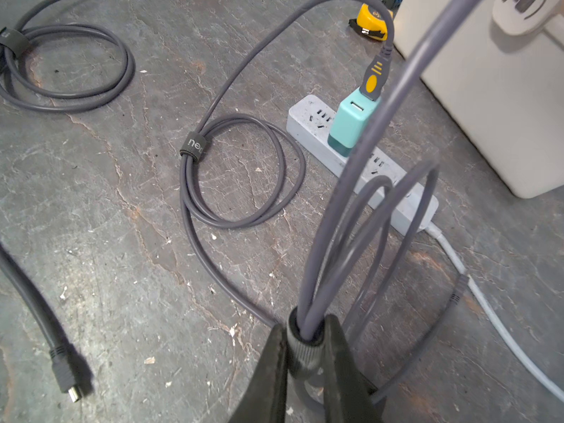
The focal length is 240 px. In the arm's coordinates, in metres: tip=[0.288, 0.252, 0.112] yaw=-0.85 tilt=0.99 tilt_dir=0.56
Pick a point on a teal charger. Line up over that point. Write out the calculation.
Teal charger: at (351, 125)
Spot straight below the gripper: (269, 344)
Gap right in the image ≈ 0.050 m
Gap up in the image ≈ 0.156 m
Image right, in the arm's axes = (cos(yaw), sin(yaw)) = (cos(-0.85), sin(-0.85)) = (0.660, -0.751)
Image up, in the arm's axes = (-sin(yaw), cos(yaw)) = (0.751, 0.660)
Move = gap right × image right + gap up × image up = 0.050 × (0.660, -0.751) + 0.156 × (0.751, 0.660) = (0.150, 0.065) m
Goal = tip + move = (0.288, 0.252) + (0.150, 0.065) = (0.438, 0.317) m
Length of the move = √(0.150² + 0.065²) = 0.163 m
Already lined up (within 0.02 m)? 0.163 ≥ 0.02, so no
